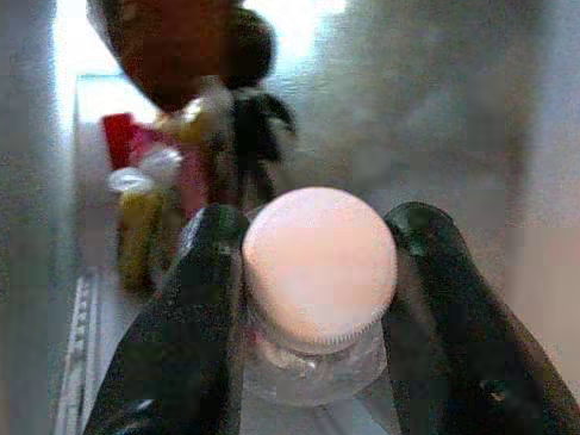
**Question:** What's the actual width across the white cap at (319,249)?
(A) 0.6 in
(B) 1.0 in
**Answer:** (B) 1.0 in

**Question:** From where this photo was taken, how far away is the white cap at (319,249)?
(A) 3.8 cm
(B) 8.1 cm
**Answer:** (B) 8.1 cm

